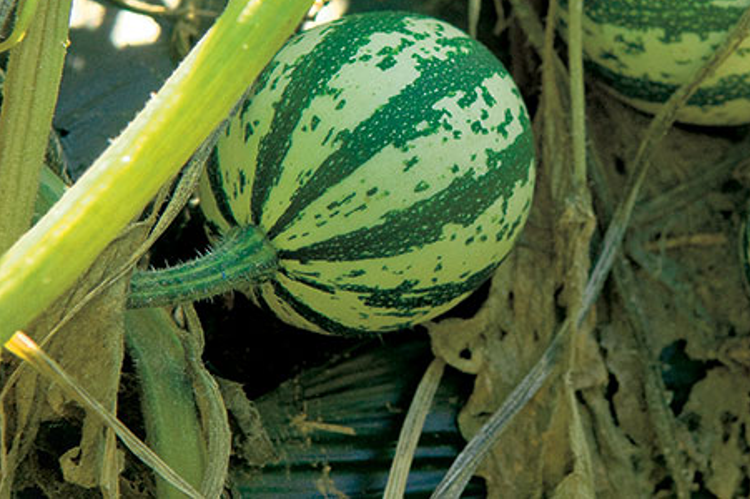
Query: Does the striped melon @ <373, 172> measure less than 50 mm from side to side?
Result: No
Query: How long would the striped melon @ <373, 172> be if I held it up to a ruler?
Result: 138 mm
